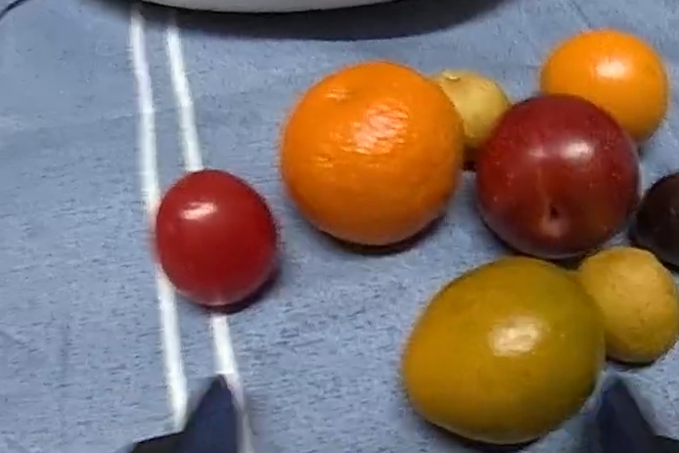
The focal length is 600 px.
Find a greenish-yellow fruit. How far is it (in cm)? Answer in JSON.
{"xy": [504, 348], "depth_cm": 10.6}
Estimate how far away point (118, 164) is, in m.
0.16
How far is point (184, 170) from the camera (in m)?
0.17
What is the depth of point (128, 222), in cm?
15.3
